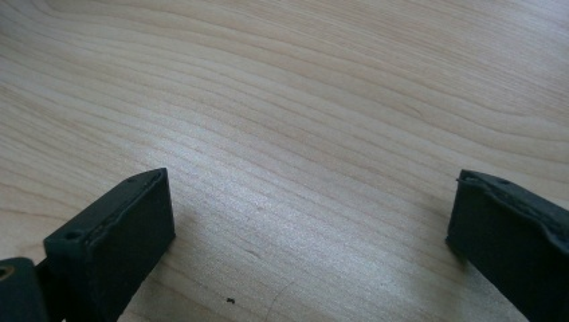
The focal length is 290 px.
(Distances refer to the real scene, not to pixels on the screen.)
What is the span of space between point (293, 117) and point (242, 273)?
6.1 cm

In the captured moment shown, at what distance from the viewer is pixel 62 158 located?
0.11 m

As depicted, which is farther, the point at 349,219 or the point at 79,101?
the point at 79,101

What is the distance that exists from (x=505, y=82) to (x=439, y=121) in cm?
3.9

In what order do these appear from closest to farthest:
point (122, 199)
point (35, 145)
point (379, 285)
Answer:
point (122, 199), point (379, 285), point (35, 145)

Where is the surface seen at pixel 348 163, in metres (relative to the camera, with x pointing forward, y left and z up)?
(0.107, -0.024, -0.001)

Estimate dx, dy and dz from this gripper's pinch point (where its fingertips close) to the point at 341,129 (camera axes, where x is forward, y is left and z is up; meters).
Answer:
(0.002, -0.014, 0.019)

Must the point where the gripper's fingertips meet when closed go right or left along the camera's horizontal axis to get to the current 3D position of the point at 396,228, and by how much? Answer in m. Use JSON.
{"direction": "right", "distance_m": 0.028}

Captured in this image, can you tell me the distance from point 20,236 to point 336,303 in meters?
0.10

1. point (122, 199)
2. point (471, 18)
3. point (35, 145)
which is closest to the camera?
point (122, 199)

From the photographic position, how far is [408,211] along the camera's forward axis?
99 millimetres

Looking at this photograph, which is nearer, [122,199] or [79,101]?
[122,199]

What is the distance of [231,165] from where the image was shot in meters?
0.11

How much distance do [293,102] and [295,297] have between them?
0.07 m

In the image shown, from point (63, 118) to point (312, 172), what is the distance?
4.05 inches

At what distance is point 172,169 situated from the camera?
0.351 ft

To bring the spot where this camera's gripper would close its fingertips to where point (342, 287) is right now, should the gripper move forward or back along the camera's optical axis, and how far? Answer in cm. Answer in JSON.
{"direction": "back", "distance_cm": 2.4}

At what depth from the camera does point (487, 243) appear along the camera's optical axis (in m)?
0.07

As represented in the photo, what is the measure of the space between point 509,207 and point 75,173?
0.437ft

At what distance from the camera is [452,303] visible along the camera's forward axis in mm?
86

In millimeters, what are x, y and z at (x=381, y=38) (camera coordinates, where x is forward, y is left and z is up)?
(137, -46, 58)

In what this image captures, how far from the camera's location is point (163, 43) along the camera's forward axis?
0.447 feet

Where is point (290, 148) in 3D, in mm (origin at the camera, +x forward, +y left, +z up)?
(111, -2, 5)

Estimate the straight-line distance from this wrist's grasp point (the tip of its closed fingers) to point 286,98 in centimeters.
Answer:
3.4

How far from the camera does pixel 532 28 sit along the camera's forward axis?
13.9 cm

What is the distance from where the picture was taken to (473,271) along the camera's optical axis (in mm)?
90
